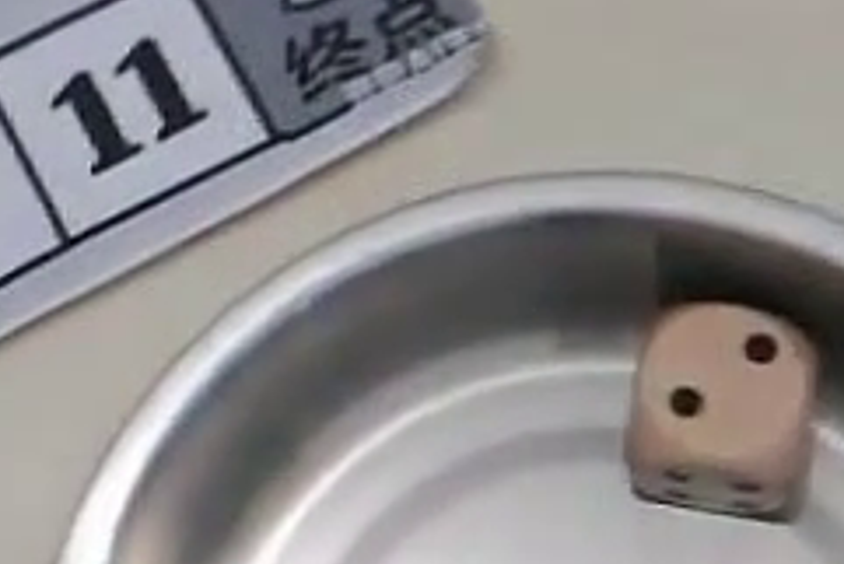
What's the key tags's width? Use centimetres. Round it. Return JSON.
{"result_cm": null}
